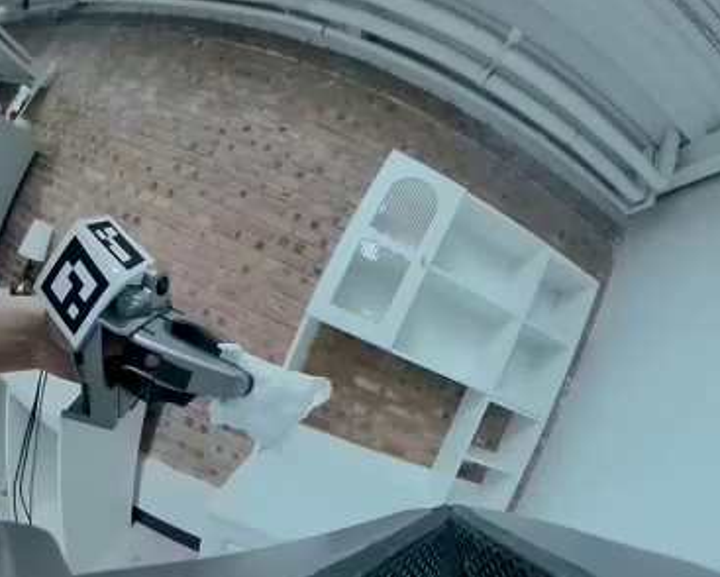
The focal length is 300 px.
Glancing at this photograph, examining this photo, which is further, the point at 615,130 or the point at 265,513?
the point at 615,130

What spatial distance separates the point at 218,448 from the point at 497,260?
1.532 metres

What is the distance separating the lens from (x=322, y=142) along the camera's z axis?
1.438 m

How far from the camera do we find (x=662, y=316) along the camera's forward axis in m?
0.877

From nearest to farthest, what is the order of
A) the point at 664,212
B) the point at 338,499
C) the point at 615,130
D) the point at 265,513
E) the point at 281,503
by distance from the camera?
the point at 265,513 < the point at 281,503 < the point at 338,499 < the point at 615,130 < the point at 664,212

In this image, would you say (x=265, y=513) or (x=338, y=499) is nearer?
(x=265, y=513)

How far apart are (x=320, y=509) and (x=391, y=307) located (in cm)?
69.4

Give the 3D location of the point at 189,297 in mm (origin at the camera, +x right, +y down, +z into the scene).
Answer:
(-760, 12, 1338)

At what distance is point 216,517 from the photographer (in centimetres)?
58.8

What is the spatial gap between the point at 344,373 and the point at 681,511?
1.421 m

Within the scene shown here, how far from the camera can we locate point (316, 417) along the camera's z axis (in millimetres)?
1259

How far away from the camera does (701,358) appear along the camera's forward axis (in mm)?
605

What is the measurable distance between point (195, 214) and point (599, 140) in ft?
6.400

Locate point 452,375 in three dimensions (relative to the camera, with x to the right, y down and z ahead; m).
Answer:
(0.323, 0.308, 0.994)

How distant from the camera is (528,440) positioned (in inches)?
37.46

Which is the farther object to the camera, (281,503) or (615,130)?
(615,130)

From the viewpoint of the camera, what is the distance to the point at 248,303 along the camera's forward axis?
1331 mm

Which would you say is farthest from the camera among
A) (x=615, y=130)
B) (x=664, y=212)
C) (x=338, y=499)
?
(x=664, y=212)

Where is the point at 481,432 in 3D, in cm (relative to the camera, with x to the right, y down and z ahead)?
(56.6, 69.0, 122.7)

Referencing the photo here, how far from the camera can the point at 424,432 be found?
1.237 m

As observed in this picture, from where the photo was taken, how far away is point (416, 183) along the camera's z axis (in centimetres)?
107.1

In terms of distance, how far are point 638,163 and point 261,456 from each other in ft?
6.530

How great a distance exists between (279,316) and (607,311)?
5.458 feet
